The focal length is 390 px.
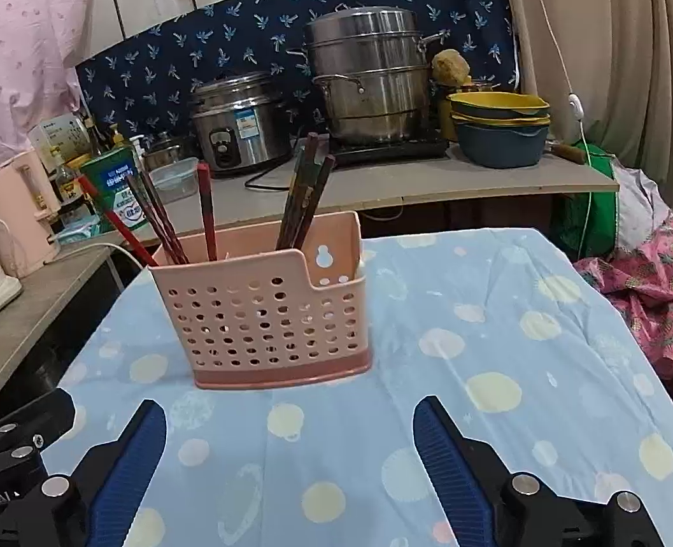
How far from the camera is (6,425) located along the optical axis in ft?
0.30

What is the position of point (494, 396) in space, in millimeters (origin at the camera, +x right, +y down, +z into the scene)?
(146, 108, 327)

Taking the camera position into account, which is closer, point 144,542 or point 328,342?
point 144,542

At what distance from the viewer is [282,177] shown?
0.91m

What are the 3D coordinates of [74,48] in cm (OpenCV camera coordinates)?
(-86.8, -81.7, 98.3)

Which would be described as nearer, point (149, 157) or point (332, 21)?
point (332, 21)

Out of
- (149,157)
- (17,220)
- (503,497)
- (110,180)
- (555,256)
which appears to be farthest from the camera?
(149,157)

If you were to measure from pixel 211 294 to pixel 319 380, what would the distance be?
0.14 metres

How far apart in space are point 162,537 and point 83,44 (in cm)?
153.6

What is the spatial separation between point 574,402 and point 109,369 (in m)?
0.51

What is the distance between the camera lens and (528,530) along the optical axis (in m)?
0.06

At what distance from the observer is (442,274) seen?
0.51m

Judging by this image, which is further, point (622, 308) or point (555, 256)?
point (622, 308)

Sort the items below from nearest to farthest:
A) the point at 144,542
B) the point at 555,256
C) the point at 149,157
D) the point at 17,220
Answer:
the point at 144,542 < the point at 555,256 < the point at 17,220 < the point at 149,157

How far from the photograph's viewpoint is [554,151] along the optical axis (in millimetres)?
856

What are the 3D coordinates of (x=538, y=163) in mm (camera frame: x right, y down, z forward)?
(475, -260, 811)

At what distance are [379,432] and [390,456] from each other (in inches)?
1.06

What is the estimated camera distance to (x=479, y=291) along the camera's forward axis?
0.47m

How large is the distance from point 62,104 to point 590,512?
1513 mm

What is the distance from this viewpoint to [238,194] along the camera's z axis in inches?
34.21

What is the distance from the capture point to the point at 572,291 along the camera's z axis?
0.44m

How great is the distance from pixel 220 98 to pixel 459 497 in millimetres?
1005

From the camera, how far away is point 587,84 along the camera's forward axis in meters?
0.94
